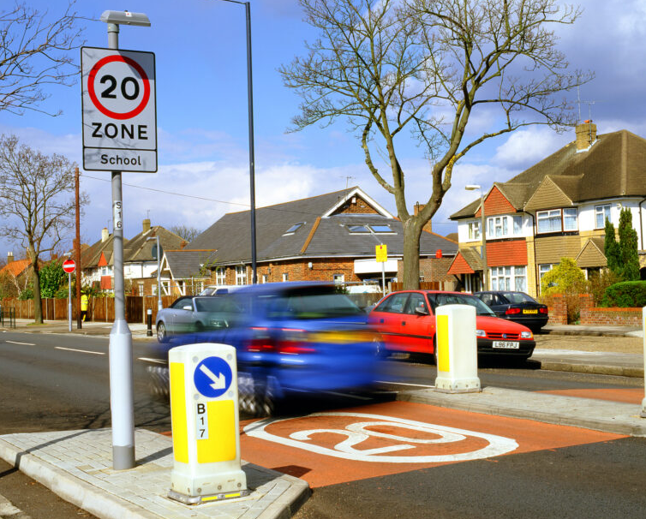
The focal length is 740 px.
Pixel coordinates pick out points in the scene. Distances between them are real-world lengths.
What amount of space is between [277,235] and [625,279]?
79.6 ft

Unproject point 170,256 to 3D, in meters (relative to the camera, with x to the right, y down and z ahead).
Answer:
(-12.53, -0.25, 60.63)

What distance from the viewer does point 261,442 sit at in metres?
7.89

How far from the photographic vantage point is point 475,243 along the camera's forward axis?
5159cm

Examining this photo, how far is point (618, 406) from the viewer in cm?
898

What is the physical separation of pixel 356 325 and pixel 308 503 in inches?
161

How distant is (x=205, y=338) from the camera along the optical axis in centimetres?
994

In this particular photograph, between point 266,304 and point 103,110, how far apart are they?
3698 millimetres

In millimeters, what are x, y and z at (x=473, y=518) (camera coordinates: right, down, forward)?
(1045, 1801, 5119)

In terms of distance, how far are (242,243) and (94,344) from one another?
3010 centimetres

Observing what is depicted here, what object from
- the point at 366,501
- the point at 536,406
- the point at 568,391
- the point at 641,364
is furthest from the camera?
the point at 641,364

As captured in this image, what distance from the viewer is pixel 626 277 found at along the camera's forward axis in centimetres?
3594

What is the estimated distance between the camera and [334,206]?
51.3 metres

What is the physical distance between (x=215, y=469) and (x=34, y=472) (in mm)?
2264

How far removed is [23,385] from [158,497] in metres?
9.84

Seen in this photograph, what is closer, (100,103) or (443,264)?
(100,103)

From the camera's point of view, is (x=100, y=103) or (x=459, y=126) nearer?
(x=100, y=103)

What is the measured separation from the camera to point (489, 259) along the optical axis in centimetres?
4975

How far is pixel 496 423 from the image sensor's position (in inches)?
337

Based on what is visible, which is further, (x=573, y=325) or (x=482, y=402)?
(x=573, y=325)

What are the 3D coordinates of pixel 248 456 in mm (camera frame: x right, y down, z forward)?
(-730, 1937, 7251)

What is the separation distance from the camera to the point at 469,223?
52651mm

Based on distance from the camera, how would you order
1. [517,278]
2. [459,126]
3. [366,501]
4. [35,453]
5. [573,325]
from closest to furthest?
[366,501] < [35,453] < [459,126] < [573,325] < [517,278]
